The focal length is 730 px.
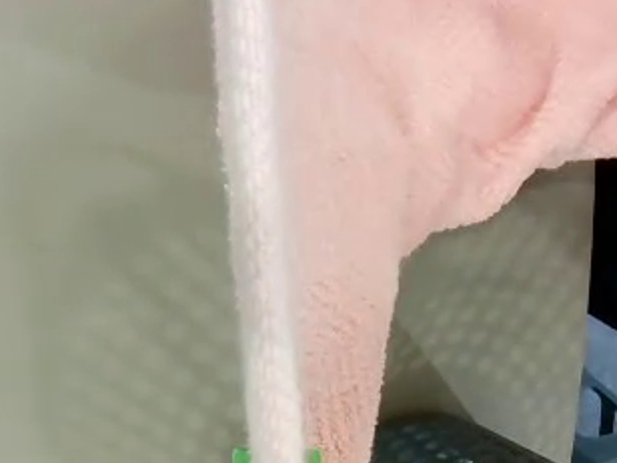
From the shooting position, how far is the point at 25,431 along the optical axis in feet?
1.561

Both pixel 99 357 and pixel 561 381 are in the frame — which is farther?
pixel 561 381

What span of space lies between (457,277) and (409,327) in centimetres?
5.4

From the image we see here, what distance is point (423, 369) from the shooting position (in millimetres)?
551

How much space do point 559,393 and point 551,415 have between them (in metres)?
0.020

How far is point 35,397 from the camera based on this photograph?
47.5cm

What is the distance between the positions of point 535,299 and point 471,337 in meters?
0.065

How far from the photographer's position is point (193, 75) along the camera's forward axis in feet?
1.570

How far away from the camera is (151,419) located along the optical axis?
0.499 m

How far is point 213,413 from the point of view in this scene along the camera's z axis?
1.677ft

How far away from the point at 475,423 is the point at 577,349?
112 mm

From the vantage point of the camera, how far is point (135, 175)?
476mm

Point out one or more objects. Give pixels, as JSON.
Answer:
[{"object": "towel", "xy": [271, 337]}]

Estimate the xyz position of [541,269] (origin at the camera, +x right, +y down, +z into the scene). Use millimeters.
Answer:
(190, 28, 569)

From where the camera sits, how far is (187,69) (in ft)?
1.565

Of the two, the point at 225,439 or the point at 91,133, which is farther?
the point at 225,439

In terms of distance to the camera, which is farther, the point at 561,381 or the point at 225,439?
the point at 561,381

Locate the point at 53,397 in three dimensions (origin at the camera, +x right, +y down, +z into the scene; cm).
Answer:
(-18.0, 11.6, 47.8)
